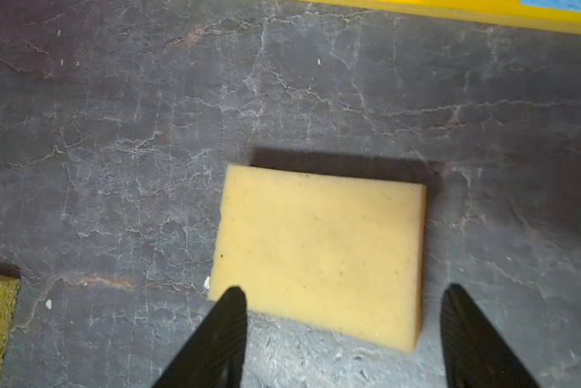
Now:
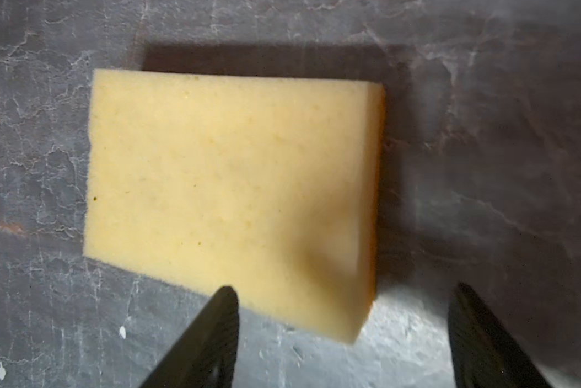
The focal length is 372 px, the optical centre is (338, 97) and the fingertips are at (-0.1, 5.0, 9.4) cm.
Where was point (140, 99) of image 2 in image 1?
[264, 187]
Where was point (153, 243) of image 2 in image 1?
[267, 288]
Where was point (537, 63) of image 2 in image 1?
[517, 178]
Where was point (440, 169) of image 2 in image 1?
[462, 240]
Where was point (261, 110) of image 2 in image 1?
[352, 198]
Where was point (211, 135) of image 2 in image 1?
[316, 213]
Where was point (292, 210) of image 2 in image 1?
[372, 263]
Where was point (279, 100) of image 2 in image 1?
[364, 192]
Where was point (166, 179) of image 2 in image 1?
[281, 242]
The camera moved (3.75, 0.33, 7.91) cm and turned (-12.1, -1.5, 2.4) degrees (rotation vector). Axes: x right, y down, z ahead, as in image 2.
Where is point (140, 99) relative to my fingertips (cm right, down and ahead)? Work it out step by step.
Match in image 1: (264, 187)
Lens distortion: small
Without the rotation = (264, 187) rotated by (12.1, 1.5, -2.4) degrees = (278, 109)
Shift in x = 278 - 140 = 138 px
Pixels from centre = 278 - 338 = -60 px
Depth = (focal length * move right - pixels from centre * move ahead) / shift = (372 * 3.75 - (-60) * 7.91) / 138 = (1395 - (-474.6)) / 138 = 1869.6 / 138 = 13.5 cm
Right of the camera = (x - centre x) * depth / focal length = (140 - 338) * 13.5 / 372 = -7.2 cm
Down from the camera = (y - centre y) * depth / focal length = (99 - 97) * 13.5 / 372 = 0.1 cm
Offset = (right, down, depth) - fingertips = (-7.2, 0.1, 13.5) - (-0.1, 5.0, 9.4) = (-7.1, -4.9, 4.1) cm
Between the fingers? no
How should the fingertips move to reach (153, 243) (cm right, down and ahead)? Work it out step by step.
Match in image 1: (267, 288)
Lens distortion: small
Without the rotation = (267, 288) rotated by (12.1, 1.5, -2.4) degrees = (288, 199)
Shift in x = 288 - 153 = 135 px
Pixels from centre = 288 - 338 = -50 px
Depth = (focal length * move right - pixels from centre * move ahead) / shift = (372 * 3.75 - (-50) * 7.91) / 135 = (1395 - (-395.5)) / 135 = 1790.5 / 135 = 13.3 cm
Right of the camera: about -6.6 cm
Down from the camera: about 4.9 cm
Offset = (right, down, depth) - fingertips = (-6.6, 4.9, 13.3) - (-0.1, 5.0, 9.4) = (-6.5, -0.1, 3.9) cm
Between the fingers? no
